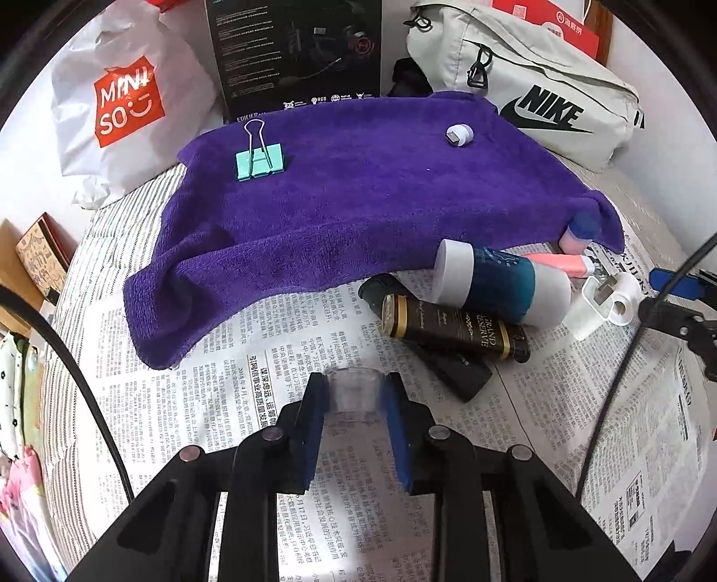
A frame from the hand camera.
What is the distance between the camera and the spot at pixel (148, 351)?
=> About 11.1 centimetres
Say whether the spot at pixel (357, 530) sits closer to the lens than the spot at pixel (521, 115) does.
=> Yes
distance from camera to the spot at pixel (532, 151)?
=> About 20.2 centimetres
